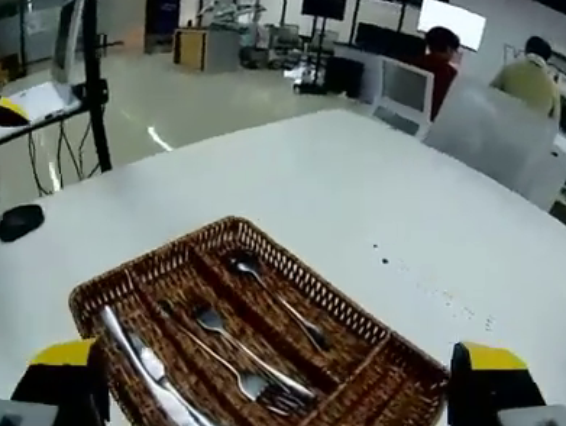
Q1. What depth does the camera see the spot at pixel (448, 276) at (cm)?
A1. 43.2 centimetres.

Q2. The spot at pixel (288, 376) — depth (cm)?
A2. That's 28.4 centimetres.

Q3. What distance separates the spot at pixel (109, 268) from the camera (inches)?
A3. Depth: 14.6 inches.

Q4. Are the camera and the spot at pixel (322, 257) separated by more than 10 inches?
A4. yep

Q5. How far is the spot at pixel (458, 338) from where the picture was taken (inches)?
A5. Close to 13.3 inches.

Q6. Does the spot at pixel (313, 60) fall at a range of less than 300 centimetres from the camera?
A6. nope

